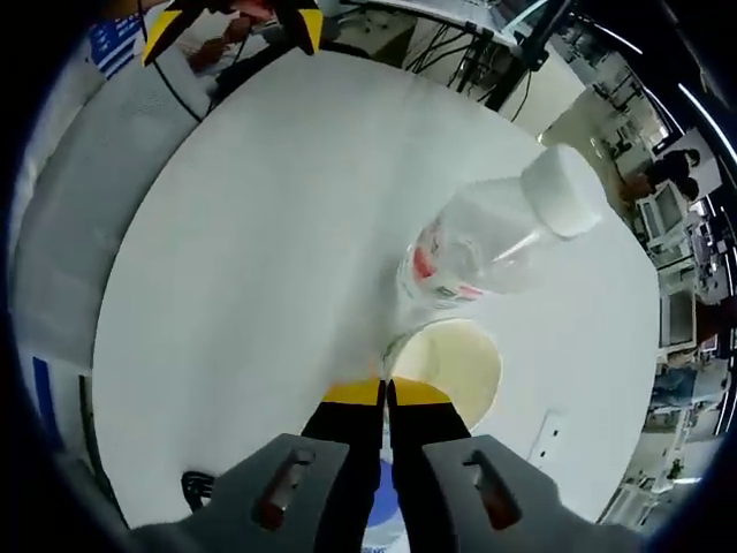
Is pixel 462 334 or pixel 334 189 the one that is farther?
pixel 334 189

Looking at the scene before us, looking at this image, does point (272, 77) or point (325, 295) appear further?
point (272, 77)

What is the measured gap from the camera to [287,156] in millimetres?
231

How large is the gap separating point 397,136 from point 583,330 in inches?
14.56

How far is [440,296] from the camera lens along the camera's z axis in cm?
13.9

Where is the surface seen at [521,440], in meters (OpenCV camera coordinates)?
(0.163, 0.202, 0.196)

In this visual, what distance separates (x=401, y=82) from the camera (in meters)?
0.306

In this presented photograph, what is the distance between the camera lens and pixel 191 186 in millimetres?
200

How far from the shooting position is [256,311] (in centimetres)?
18.7

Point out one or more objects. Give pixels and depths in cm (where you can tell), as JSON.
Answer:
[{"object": "socket plate", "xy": [552, 439], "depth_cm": 20.2}, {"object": "bottle", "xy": [489, 248], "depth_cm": 9.3}, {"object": "cup", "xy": [455, 363]}, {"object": "grey chair", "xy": [92, 150]}, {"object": "table", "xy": [276, 219], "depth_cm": 21.1}]

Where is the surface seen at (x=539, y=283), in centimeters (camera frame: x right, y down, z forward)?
(19.3, 1.9, 25.3)

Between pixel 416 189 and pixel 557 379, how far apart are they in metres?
0.295

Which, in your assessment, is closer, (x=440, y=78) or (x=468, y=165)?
(x=468, y=165)

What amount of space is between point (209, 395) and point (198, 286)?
0.102 metres

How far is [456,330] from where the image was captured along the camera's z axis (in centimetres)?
12.1

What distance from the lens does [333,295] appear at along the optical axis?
204mm

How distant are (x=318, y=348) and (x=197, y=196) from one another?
0.206 metres

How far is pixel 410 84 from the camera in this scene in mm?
309
